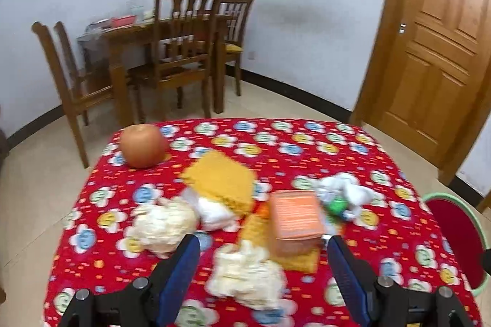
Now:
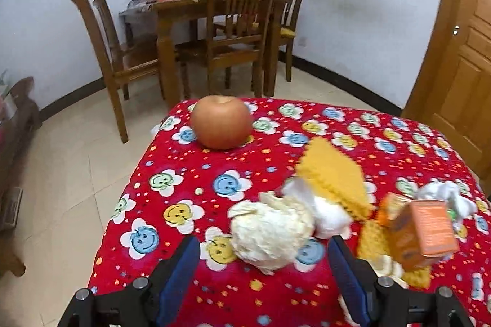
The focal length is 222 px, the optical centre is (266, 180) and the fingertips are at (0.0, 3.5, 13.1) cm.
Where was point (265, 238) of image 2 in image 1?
[150, 228]
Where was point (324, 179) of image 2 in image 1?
[201, 183]
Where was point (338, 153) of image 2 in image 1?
[232, 161]
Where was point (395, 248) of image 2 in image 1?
[272, 236]
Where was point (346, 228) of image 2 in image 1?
[230, 222]
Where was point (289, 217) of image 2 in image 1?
[170, 213]
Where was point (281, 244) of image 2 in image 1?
[163, 233]
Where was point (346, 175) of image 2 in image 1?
[230, 179]
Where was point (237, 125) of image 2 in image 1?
[152, 147]
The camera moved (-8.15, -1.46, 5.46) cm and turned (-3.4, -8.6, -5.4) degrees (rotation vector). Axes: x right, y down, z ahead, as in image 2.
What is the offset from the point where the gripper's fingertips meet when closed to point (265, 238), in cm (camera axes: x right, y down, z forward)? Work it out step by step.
Same point in image 1: (150, 228)
Lens distortion: too large to triangulate
Estimated depth: about 14.3 cm
Right of the camera = (x - centre x) * depth / focal length = (265 - 266) * 14.3 / 222 = -0.1 cm
Down from the camera = (y - centre y) * depth / focal length = (238 - 180) * 14.3 / 222 = 3.7 cm
From the fingertips = (right, down, depth) - fingertips = (-0.1, 3.7, 14.3) - (0.0, 3.5, 13.1) = (-0.1, 0.2, 1.2) cm
Would closing now pinch that exact spot? maybe
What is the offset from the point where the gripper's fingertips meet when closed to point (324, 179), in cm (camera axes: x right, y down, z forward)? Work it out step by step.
Same point in image 1: (201, 183)
Lens distortion: small
Without the rotation = (201, 183) rotated by (3.4, 8.6, 5.4) degrees = (236, 166)
Shift in x = 236 - 324 = -88 px
Pixels from centre = 236 - 266 = -30 px
Depth = (focal length * move right - pixels from centre * move ahead) / shift = (222 * (-8.15) - (-30) * 5.46) / (-88) = (-1809.3 - (-163.8)) / (-88) = -1645.5 / (-88) = 18.7 cm
Right of the camera = (x - centre x) * depth / focal length = (324 - 266) * 18.7 / 222 = 4.9 cm
Down from the camera = (y - centre y) * depth / focal length = (179 - 180) * 18.7 / 222 = -0.1 cm
From the fingertips = (right, down, depth) - fingertips = (4.9, -0.1, 18.7) - (0.0, 3.5, 13.1) = (4.9, -3.6, 5.6) cm
Would closing now pinch that exact spot? no
